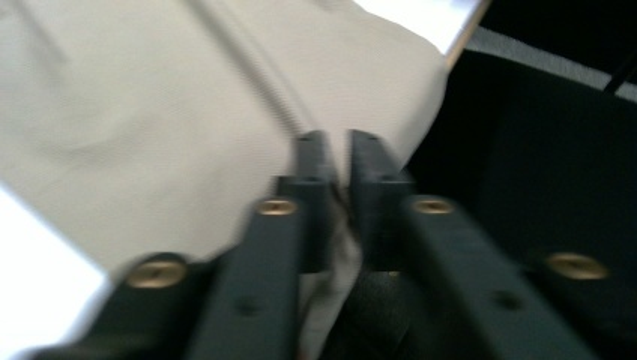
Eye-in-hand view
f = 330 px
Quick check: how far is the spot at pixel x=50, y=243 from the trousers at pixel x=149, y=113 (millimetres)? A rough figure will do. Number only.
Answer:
54
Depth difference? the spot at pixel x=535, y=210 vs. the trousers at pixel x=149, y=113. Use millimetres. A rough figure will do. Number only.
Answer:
95
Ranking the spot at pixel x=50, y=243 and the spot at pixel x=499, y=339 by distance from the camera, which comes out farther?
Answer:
spot at pixel x=50, y=243
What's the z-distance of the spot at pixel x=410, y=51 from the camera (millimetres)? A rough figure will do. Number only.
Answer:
150
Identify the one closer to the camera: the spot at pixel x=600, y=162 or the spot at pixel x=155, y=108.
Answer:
spot at pixel x=155, y=108
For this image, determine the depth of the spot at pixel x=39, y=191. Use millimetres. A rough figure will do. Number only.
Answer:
101
